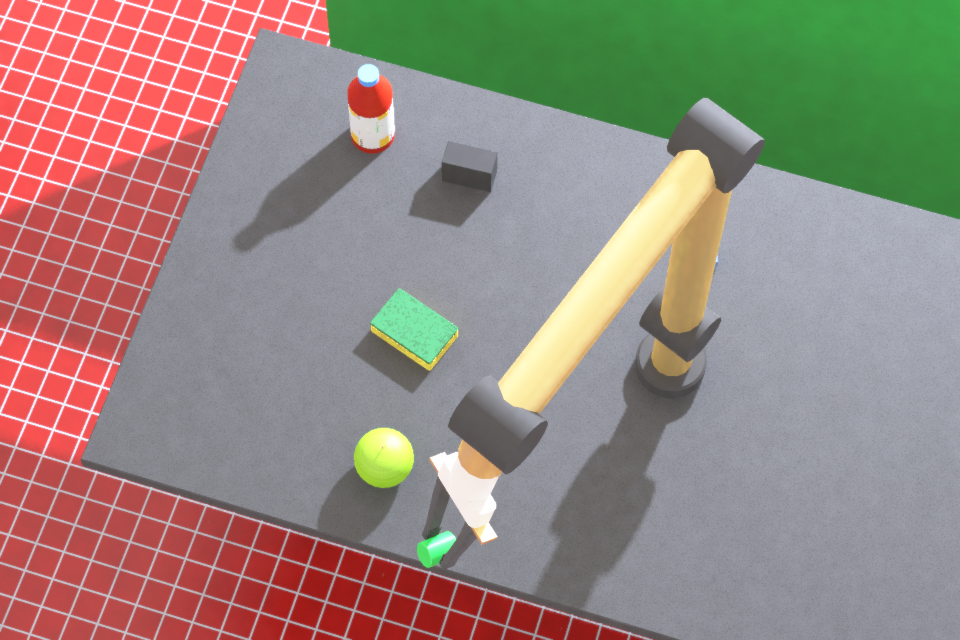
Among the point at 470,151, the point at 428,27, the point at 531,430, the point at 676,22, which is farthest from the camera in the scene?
the point at 428,27

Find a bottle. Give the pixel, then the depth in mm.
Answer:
[371,110], 3128 mm

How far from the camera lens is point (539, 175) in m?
3.231

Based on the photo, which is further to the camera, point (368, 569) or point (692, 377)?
point (368, 569)

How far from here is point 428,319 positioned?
10.164 ft

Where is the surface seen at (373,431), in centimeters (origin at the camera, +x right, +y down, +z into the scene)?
(-14.8, 15.5, 299.0)

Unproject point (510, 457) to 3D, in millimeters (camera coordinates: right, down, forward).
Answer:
(34, 153, 2388)

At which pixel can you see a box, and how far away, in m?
[469, 166], 3.168 m

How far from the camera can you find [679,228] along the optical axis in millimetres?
2456

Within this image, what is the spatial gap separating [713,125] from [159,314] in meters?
1.022

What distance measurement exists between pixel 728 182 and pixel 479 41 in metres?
1.337

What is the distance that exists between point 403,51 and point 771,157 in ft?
2.235

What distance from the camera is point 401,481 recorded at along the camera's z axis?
9.817 ft

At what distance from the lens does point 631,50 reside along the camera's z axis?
3602 mm

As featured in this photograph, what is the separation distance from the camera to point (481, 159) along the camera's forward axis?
10.412 ft

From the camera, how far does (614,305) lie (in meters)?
2.434

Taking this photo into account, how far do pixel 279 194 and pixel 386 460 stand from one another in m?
0.489

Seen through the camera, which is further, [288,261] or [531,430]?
[288,261]

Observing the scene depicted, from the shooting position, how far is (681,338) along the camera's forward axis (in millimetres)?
2921
